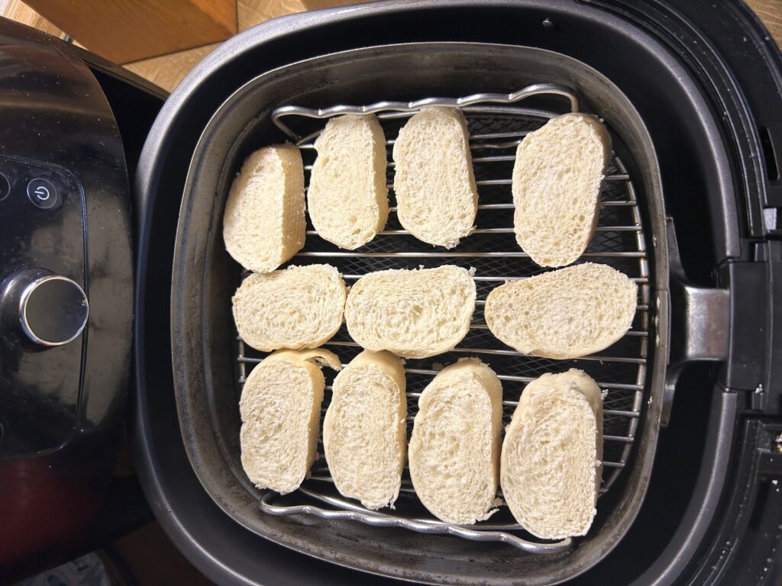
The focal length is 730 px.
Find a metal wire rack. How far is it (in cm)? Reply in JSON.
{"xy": [490, 271], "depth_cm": 35.8}
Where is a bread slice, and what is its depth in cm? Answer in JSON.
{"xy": [554, 455], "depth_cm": 32.3}
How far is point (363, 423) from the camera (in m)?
0.35
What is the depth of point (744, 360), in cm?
27.3
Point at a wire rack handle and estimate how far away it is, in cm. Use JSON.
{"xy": [410, 524], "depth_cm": 33.4}
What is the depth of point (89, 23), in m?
0.44
